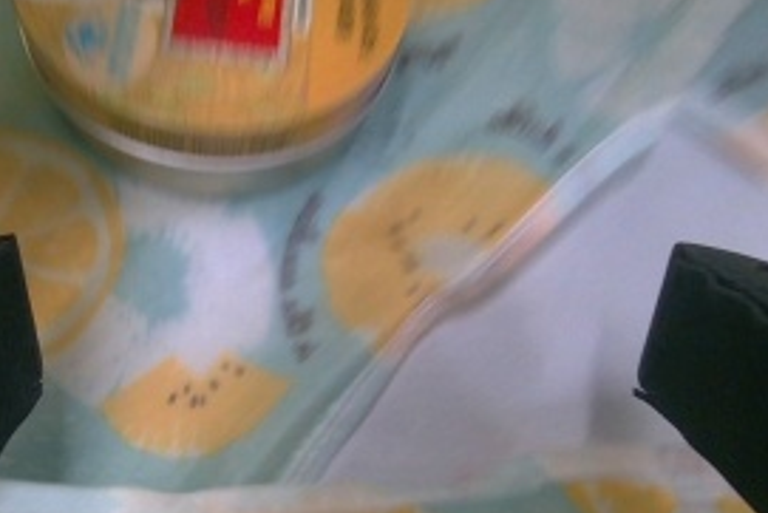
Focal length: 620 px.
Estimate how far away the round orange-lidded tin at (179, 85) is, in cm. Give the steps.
True size ~ 5.5 cm
Endpoints: (49, 85), (381, 85)
Size in pixels = 381 - 49 = 332 px
Distance from the camera = focal length * true size / size in pixels = 620 * 5.5 / 332 = 10.3 cm
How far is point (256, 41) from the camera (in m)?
0.100
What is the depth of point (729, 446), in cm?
7.5
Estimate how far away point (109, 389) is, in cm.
10.1
